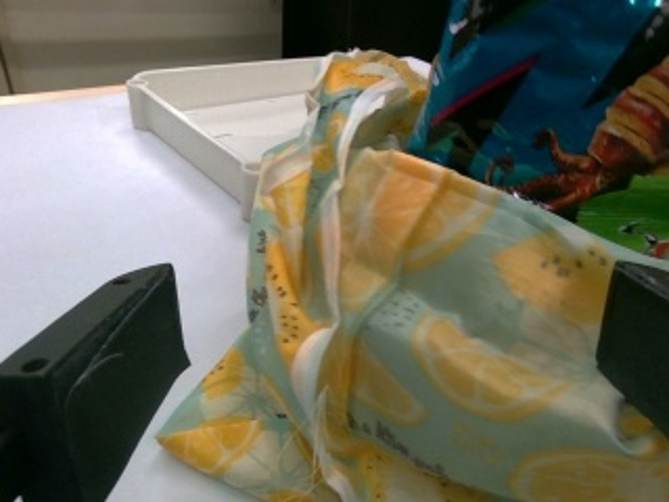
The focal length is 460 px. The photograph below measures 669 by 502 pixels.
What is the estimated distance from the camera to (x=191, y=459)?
0.162m

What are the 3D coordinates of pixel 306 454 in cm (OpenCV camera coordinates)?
(-1.0, 7.3, 16.1)

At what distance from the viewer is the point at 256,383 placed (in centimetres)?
17.9

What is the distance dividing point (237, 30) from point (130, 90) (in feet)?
4.635

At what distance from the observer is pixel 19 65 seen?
1.270 m

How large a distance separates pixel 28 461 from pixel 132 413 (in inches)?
0.65

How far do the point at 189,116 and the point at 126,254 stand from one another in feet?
0.659

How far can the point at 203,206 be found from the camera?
11.99 inches

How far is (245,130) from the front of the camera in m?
0.408

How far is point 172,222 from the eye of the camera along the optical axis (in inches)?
11.19

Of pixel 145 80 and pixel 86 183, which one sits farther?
pixel 145 80

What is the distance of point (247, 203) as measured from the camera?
29.1 cm

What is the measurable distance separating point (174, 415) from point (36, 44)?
4.862ft

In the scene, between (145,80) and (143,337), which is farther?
(145,80)

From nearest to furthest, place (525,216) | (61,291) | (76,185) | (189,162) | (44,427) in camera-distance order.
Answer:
(44,427) → (525,216) → (61,291) → (76,185) → (189,162)

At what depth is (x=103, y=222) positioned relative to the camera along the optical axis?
10.84 inches

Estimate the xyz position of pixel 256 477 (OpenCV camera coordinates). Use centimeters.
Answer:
(-2.7, 7.9, 15.8)

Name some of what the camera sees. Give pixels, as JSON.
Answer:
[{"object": "cloth bag", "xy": [425, 346]}]
